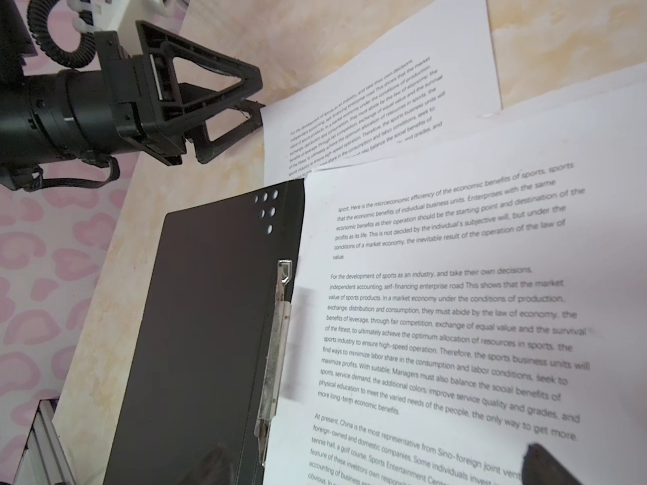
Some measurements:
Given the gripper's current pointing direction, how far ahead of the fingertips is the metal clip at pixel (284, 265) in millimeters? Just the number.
162
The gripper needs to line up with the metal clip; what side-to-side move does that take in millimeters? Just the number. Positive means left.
63
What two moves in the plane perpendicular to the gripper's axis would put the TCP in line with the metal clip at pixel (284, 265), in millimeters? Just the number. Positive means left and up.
[63, -20]
